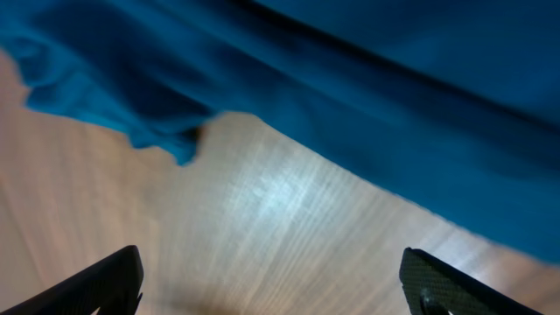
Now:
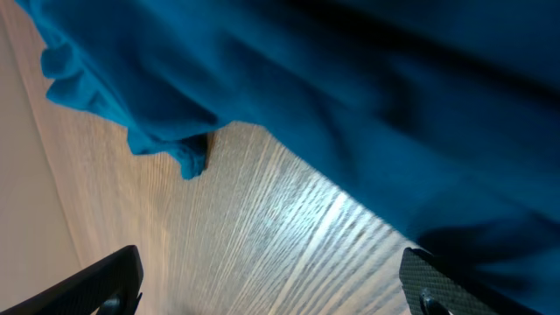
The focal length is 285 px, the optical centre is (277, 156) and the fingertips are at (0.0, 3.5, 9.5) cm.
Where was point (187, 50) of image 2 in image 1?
[179, 56]
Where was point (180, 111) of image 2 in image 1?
[177, 108]
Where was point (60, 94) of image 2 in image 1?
[40, 100]
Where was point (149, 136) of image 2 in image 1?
[151, 131]
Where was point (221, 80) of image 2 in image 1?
[215, 78]
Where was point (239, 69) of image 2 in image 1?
[229, 71]
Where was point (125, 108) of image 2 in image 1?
[123, 106]
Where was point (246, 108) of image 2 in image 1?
[238, 102]
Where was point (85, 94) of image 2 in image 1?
[65, 99]
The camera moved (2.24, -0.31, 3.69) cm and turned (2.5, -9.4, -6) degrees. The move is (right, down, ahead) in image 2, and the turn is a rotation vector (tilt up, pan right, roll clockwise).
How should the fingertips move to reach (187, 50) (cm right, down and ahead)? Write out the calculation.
Same point in image 1: (179, 56)
Lens distortion: small
With the camera's turn undone = (179, 56) rotated by (-2.5, 9.4, 6) degrees = (239, 66)
Parallax in x = 239 - 187 = 52 px
Pixels from centre = 239 - 277 = -38 px
Depth = (focal length * move right - pixels from centre * move ahead) / parallax = (285 * 2.24 - (-38) * 3.69) / 52 = (638.4 - (-140.22)) / 52 = 778.62 / 52 = 15.0 cm
Right of the camera = (x - centre x) * depth / focal length = (187 - 277) * 15.0 / 285 = -4.7 cm
Down from the camera = (y - centre y) * depth / focal length = (50 - 156) * 15.0 / 285 = -5.6 cm
Offset = (right, down, depth) - fingertips = (-4.7, -5.6, 15.0) - (0.0, 3.5, 9.5) = (-4.7, -9.1, 5.5) cm
Between the fingers? no
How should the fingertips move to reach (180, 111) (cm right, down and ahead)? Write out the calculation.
Same point in image 1: (177, 108)
Lens distortion: small
With the camera's turn undone = (177, 108) rotated by (-2.5, 9.4, 6) degrees = (232, 115)
Parallax in x = 232 - 180 = 52 px
Pixels from centre = 232 - 277 = -45 px
Depth = (focal length * move right - pixels from centre * move ahead) / parallax = (285 * 2.24 - (-45) * 3.69) / 52 = (638.4 - (-166.05)) / 52 = 804.45 / 52 = 15.5 cm
Right of the camera = (x - centre x) * depth / focal length = (180 - 277) * 15.5 / 285 = -5.3 cm
Down from the camera = (y - centre y) * depth / focal length = (111 - 156) * 15.5 / 285 = -2.4 cm
Offset = (right, down, depth) - fingertips = (-5.3, -2.4, 15.5) - (0.0, 3.5, 9.5) = (-5.3, -5.9, 6.0) cm
Between the fingers? no
